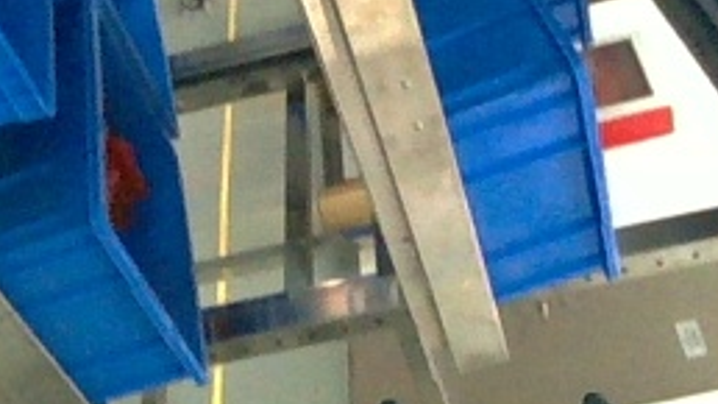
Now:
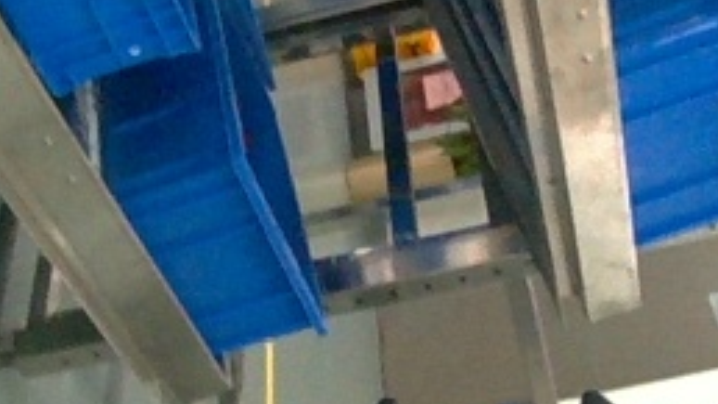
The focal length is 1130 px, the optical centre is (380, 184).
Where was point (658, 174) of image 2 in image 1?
[510, 231]
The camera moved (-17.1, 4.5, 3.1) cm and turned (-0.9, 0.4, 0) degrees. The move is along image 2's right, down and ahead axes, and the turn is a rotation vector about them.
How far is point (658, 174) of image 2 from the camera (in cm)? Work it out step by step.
Same point in image 1: (510, 231)
Lens distortion: small
Corrected for the turn = (510, 231) rotated by (0.9, -0.4, 0) degrees = (502, 213)
Disparity in x = 502 − 658 = -156 px
Pixels from centre = 502 − 380 = 122 px
Depth = (focal length × move right − pixels from centre × move ahead) / disparity = (1130 × (-17.1) − 122 × 3.1) / (-156) = (-19323 − 378.2) / (-156) = -19701.2 / (-156) = 126.3 cm
